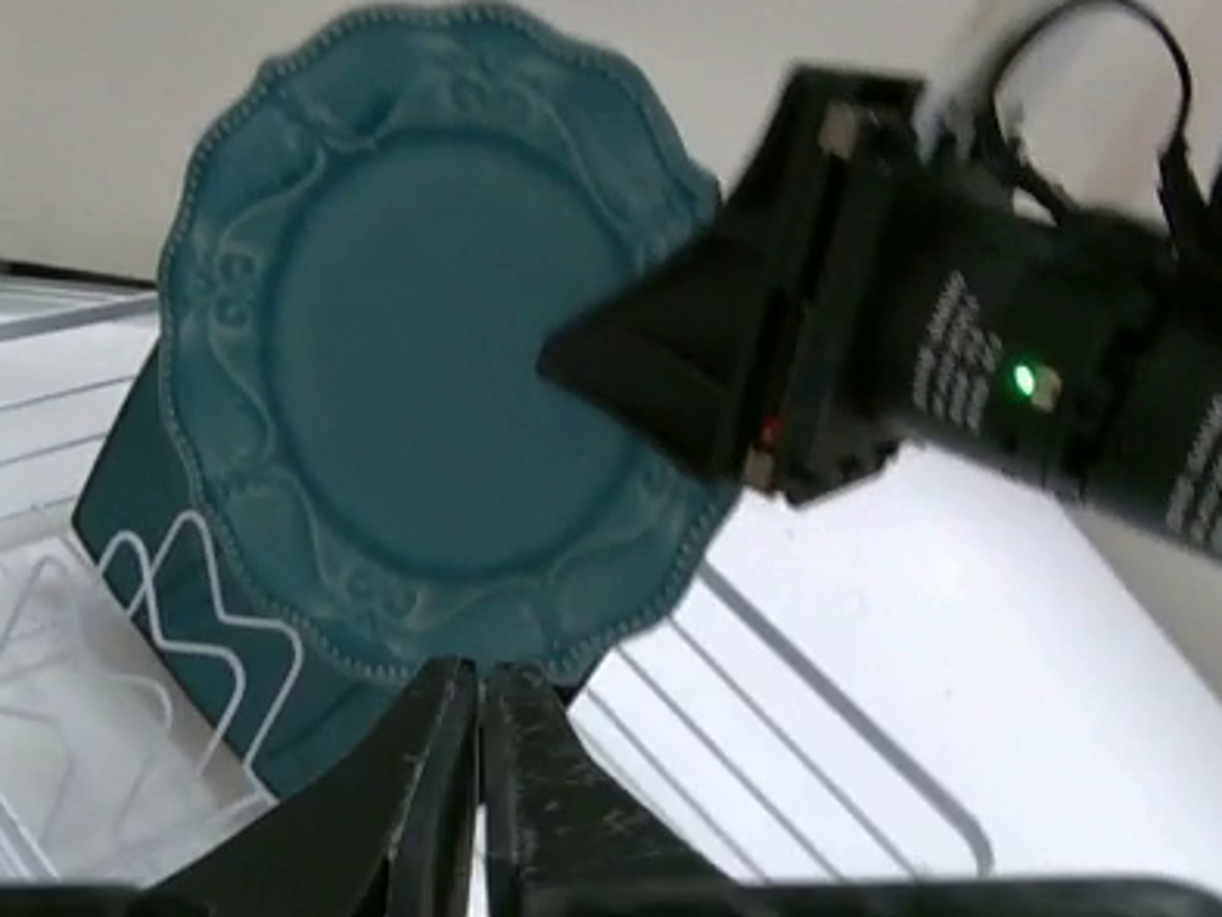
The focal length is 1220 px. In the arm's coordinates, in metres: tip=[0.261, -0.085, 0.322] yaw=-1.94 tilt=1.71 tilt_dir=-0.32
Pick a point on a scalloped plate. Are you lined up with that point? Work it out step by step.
Scalloped plate: pixel (443, 178)
Going straight down, the gripper lands: below the picture
Gap right in the picture ≈ 0.001 m
Gap up in the picture ≈ 0.229 m
Picture right, in the arm's axes = (cos(yaw), sin(yaw)) = (cos(-1.94), sin(-1.94)) = (-0.361, -0.933)
Picture up, in the arm's axes = (-sin(yaw), cos(yaw)) = (0.933, -0.361)
Move = gap right × picture right + gap up × picture up = 0.001 × (-0.361, -0.933) + 0.229 × (0.933, -0.361) = (0.213, -0.084) m
Goal = tip + move = (0.261, -0.085) + (0.213, -0.084) = (0.474, -0.169) m
Distance to move = √(0.213² + (-0.084)²) = 0.229 m
Lined up (within 0.02 m)? 0.229 ≥ 0.02, so no
